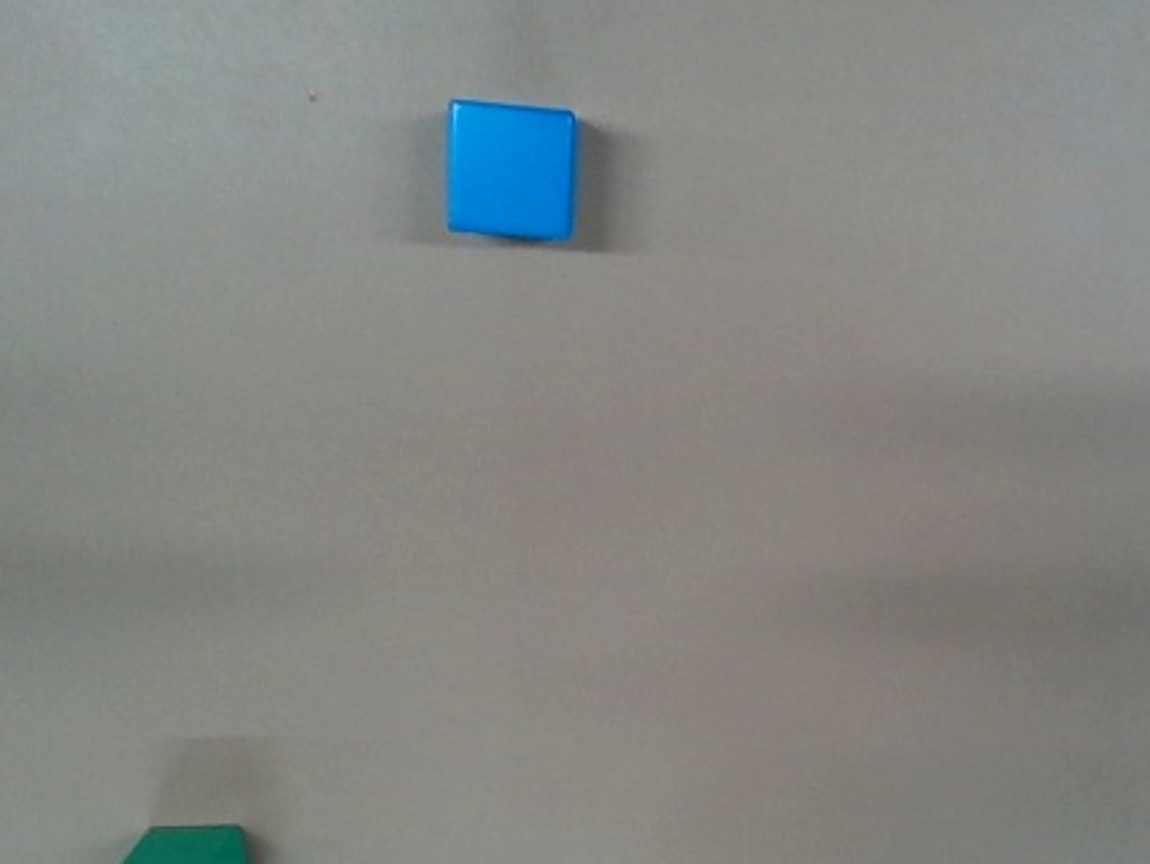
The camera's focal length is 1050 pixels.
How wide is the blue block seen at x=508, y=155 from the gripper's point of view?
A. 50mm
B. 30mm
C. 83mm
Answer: A
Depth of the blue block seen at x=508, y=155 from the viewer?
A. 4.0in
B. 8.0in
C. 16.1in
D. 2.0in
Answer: C
